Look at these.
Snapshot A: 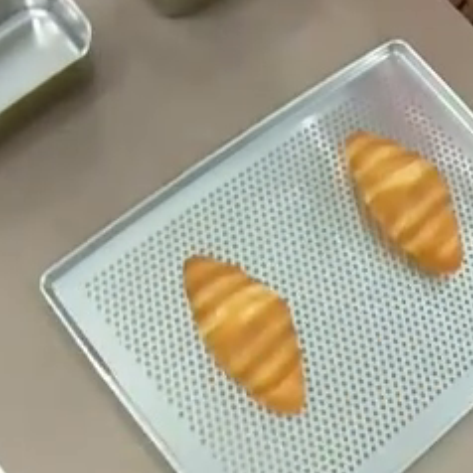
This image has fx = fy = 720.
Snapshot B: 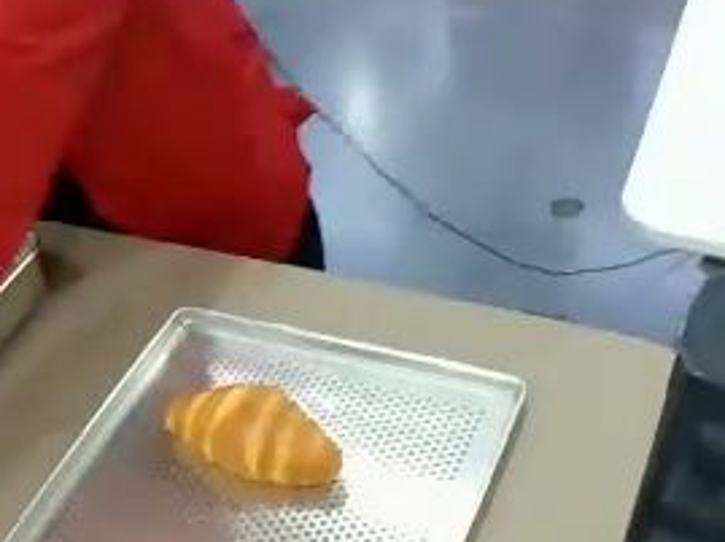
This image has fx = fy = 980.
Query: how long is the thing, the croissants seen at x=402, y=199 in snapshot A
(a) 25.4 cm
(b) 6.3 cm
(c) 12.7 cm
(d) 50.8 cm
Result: c
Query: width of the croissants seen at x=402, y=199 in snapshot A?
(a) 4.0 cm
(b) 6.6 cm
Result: b
